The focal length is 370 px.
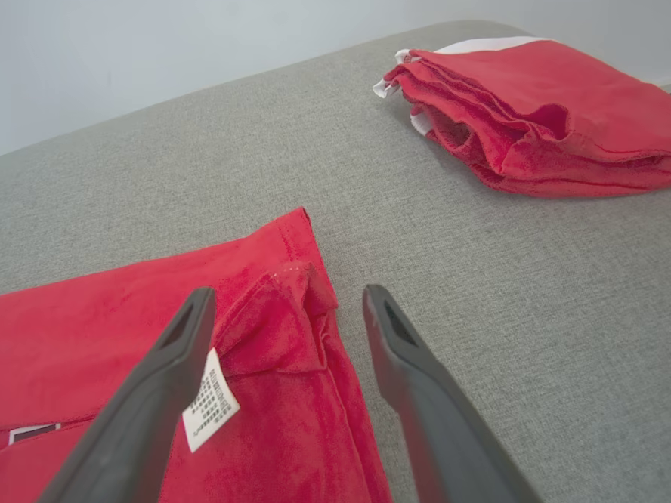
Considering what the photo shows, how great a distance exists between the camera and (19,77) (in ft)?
1.545

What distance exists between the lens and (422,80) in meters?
0.244

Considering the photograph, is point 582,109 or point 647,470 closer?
point 647,470

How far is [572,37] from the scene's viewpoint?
63.9cm

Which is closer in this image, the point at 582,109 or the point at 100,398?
the point at 100,398

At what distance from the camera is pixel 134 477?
0.055 m

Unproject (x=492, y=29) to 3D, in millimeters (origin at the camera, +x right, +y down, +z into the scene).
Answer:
(160, -228, 415)

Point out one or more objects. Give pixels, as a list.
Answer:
- white care label (210,405)

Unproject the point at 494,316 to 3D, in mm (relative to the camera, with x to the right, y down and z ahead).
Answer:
(74, 31, 177)

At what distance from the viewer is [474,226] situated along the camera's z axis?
21.0 centimetres

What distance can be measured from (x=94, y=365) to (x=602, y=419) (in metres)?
0.232

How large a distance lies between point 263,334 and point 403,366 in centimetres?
9.9

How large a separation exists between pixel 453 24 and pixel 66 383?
1.613ft

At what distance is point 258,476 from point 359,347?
0.070m

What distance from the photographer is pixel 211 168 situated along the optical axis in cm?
27.1

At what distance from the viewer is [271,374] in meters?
0.165

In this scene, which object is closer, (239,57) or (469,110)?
(469,110)

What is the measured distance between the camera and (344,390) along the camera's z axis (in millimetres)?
155
